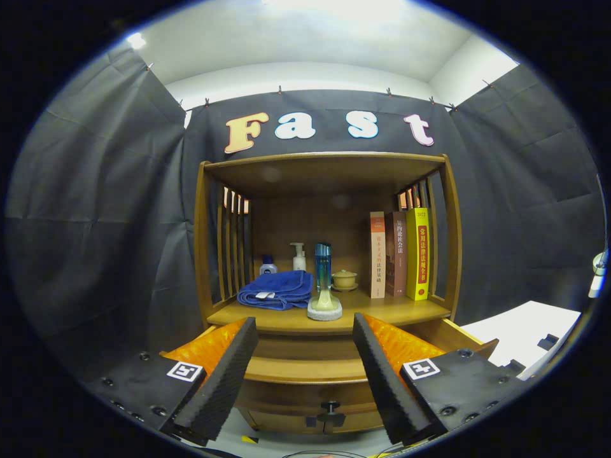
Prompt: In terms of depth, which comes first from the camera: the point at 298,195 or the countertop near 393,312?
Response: the countertop near 393,312

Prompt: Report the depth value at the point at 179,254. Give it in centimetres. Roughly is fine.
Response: 100 centimetres

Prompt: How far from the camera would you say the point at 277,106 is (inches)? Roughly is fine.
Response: 53 inches

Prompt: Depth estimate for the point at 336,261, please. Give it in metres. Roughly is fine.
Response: 0.73 metres

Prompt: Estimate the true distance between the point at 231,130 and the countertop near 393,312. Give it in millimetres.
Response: 1550 millimetres

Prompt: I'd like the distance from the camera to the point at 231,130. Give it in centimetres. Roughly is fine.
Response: 129 centimetres

